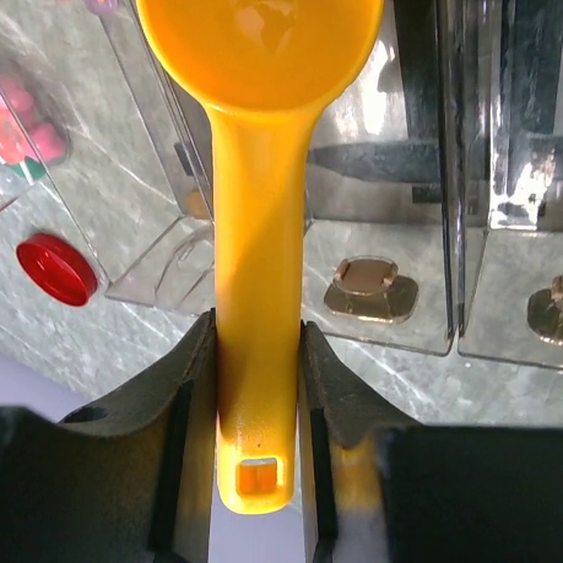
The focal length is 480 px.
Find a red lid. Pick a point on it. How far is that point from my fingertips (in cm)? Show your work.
Where the fingertips would meet: at (265, 329), depth ≈ 14.9 cm
Red lid: at (53, 263), depth ≈ 36.5 cm
Forward = object depth − fingertip depth = 36.5 − 14.9 = 21.6 cm
Right of the fingertips ≈ -17.0 cm
Down from the fingertips ≈ -2.4 cm
Total distance = √(forward² + right² + down²) = √(21.6² + (-17.0)² + (-2.4)²) = 27.6 cm
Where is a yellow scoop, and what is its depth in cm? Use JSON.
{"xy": [265, 47], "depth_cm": 11.8}
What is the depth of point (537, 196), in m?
0.181
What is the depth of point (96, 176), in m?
0.281
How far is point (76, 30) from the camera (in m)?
0.217
